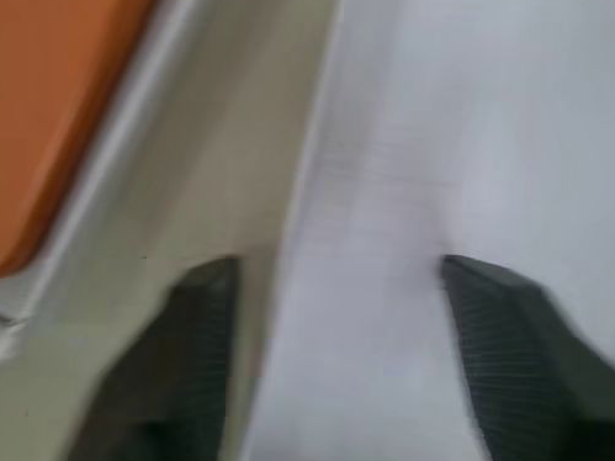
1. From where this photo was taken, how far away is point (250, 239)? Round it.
0.10 m
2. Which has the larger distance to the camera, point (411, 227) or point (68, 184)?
point (411, 227)
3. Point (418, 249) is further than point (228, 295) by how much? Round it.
0.02 m
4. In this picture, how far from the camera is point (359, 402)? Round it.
0.10 m
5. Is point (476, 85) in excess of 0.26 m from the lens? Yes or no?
no
